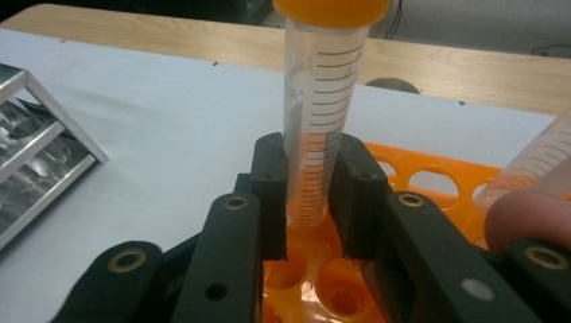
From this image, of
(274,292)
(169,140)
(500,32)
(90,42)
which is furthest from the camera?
(500,32)

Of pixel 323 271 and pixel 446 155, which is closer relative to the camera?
pixel 323 271

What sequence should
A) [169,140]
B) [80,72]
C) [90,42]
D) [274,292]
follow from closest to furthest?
[274,292] < [169,140] < [80,72] < [90,42]

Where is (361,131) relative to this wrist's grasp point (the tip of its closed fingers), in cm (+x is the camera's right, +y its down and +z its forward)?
(4.2, -2.7, 8.4)

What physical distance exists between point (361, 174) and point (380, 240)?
0.02 meters

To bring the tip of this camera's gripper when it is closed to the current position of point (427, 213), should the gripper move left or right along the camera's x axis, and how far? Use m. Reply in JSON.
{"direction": "right", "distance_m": 0.024}

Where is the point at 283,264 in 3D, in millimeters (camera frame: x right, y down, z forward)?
(-1, 36, 101)

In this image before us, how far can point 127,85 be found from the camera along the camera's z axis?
10.09 inches

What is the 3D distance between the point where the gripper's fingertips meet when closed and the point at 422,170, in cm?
4.6

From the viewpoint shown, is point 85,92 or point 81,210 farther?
point 85,92

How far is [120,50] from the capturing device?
298 millimetres

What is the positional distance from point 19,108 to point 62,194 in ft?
0.19

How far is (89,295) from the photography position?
4.9 centimetres

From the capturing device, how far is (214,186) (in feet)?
0.59

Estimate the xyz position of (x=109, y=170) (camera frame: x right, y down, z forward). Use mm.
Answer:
(-119, 6, 197)

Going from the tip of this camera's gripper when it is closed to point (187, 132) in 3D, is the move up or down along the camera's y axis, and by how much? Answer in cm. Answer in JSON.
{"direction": "up", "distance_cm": 2.7}

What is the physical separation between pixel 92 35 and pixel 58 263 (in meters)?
0.32

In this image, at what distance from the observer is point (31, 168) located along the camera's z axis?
16.7 cm

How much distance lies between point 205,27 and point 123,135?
197 millimetres

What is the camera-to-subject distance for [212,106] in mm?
227

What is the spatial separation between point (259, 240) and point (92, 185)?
0.582ft

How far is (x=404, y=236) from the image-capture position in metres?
0.06

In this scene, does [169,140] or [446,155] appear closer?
[446,155]

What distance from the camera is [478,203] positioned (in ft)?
0.34

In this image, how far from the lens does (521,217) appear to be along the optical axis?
65 millimetres

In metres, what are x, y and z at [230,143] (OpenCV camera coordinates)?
(-0.037, -0.012, 0.202)

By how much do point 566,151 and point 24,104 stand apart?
237 millimetres
